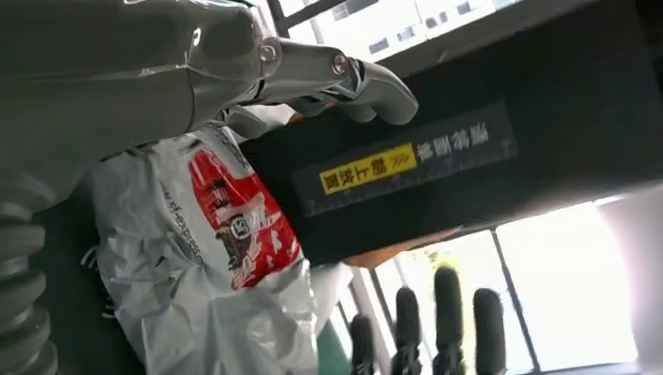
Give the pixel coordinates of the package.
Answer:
(212,282)

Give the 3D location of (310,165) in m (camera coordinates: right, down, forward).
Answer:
(-0.017, -0.017, 0.326)

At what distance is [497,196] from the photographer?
281 mm

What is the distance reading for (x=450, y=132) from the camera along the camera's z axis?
284 millimetres

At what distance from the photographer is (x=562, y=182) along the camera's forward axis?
26.8cm

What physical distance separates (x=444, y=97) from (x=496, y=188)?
70mm

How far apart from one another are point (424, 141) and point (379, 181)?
4.4cm

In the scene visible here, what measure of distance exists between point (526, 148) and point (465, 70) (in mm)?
65

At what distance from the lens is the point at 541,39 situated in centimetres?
26.0

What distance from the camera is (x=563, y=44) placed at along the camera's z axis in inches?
10.13

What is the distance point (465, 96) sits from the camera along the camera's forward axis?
0.911ft

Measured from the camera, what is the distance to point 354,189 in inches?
12.48

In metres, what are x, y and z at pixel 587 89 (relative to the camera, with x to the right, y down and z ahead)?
(0.156, -0.060, 0.257)

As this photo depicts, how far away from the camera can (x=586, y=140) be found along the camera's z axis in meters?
0.261
